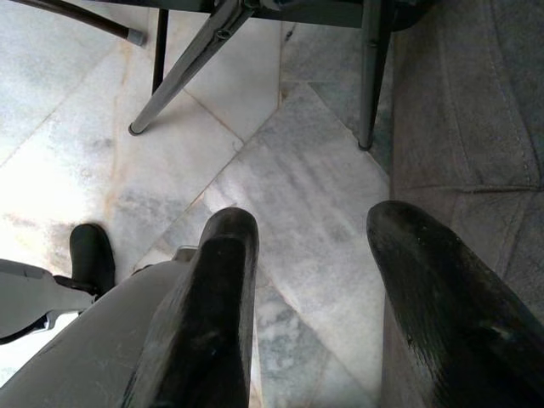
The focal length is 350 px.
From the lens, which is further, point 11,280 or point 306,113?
point 306,113

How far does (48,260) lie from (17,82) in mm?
332

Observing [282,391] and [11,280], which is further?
[282,391]

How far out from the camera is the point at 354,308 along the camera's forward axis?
63.0 cm

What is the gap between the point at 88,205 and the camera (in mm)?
623

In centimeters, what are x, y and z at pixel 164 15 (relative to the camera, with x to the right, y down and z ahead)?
(-15.4, -26.5, 48.7)

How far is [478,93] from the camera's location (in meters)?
0.290

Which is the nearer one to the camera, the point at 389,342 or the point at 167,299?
the point at 167,299

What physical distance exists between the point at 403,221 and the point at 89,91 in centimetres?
68.5

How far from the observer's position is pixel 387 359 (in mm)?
621

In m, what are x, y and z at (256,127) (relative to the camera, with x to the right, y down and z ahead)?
(-0.029, -0.137, 0.639)

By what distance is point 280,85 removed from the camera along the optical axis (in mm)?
643

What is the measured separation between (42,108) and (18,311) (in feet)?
1.324

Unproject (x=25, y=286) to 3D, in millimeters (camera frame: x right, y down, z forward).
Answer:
(-283, 99, 391)

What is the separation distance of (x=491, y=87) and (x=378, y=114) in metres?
0.373

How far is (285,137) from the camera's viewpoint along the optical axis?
25.19 inches

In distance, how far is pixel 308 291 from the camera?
63.2 cm

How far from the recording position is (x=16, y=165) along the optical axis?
2.050ft

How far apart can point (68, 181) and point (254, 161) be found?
0.342 m

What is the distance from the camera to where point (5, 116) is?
62.7 centimetres

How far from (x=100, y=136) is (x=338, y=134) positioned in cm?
43.8

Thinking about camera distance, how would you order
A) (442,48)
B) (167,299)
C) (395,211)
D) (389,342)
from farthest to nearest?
(389,342) > (442,48) > (395,211) > (167,299)

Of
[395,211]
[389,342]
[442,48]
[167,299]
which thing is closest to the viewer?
[167,299]
